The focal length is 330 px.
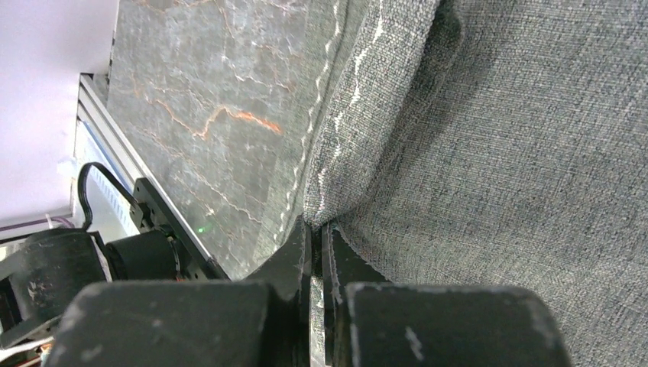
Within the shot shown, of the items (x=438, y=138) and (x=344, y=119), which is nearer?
(x=344, y=119)

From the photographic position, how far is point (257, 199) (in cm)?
28.2

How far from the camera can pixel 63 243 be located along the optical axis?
27.4cm

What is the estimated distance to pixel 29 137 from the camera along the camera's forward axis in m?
0.49

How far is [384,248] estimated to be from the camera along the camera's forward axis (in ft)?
0.53

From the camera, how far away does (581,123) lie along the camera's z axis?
0.13 metres

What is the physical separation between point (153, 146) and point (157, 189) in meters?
0.05

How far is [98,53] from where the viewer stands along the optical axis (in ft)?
1.56

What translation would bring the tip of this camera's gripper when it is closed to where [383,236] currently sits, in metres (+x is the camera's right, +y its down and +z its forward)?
(0.032, 0.009, 0.011)

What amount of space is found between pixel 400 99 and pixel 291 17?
0.484 feet

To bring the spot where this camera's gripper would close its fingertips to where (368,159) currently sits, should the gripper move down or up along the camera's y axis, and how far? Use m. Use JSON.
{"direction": "up", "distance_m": 0.026}

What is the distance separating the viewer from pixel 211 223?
335 millimetres

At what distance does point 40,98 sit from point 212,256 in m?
0.37

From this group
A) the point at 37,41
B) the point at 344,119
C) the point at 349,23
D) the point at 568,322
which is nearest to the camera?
the point at 344,119

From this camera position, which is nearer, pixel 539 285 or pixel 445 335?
pixel 445 335

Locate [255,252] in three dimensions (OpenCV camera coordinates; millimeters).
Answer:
(-60, 61, 298)

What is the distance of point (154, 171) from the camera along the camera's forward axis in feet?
1.28

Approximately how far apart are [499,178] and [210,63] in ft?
0.82

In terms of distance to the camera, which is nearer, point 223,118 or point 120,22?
point 223,118

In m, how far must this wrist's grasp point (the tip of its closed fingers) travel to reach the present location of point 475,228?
0.07

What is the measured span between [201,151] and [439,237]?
248 mm

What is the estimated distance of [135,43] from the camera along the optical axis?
1.205ft

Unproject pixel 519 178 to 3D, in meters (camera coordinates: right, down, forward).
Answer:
(0.089, -0.003, 0.148)

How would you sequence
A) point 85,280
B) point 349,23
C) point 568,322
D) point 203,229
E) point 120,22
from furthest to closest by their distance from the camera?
point 120,22 → point 203,229 → point 85,280 → point 349,23 → point 568,322

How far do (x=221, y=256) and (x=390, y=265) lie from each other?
8.60 inches

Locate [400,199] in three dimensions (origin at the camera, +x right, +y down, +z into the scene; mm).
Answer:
(36, 7, 155)

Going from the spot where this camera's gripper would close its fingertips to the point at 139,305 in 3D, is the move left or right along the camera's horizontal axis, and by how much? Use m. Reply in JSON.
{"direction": "left", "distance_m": 0.016}
